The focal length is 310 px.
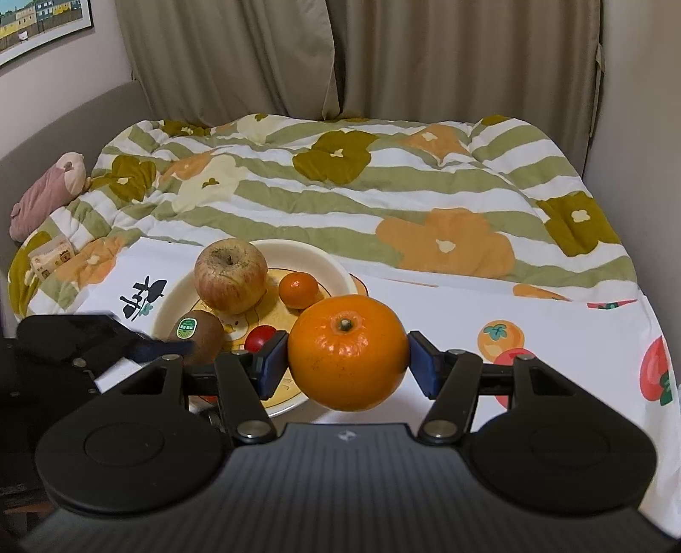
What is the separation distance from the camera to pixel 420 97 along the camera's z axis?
1103mm

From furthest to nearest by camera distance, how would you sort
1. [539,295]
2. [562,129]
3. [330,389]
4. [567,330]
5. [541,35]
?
[562,129] → [541,35] → [539,295] → [567,330] → [330,389]

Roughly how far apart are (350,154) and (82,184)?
37.55 inches

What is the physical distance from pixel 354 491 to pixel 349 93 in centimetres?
123.9

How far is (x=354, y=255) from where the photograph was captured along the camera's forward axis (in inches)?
23.98

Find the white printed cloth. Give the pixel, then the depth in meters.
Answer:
(553, 306), 0.271 meters

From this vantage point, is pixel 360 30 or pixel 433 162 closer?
pixel 433 162

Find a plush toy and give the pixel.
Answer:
(47, 191)

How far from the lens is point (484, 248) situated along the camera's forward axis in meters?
0.57

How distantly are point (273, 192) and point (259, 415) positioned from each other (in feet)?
2.61

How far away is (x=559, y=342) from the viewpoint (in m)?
0.24

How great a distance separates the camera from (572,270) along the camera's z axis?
1.661 ft

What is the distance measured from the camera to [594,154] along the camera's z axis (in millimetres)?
905

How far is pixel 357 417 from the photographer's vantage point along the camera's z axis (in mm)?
217

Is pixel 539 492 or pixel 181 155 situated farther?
pixel 181 155

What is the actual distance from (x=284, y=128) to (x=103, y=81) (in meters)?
1.07

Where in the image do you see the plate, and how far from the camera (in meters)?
(321, 263), 0.306 meters

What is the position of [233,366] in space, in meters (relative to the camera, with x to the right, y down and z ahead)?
(-0.033, 0.032, 0.088)

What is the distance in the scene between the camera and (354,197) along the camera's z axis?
76.2cm

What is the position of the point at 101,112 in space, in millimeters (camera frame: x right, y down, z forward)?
(-1113, -682, 1006)

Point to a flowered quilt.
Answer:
(340, 191)
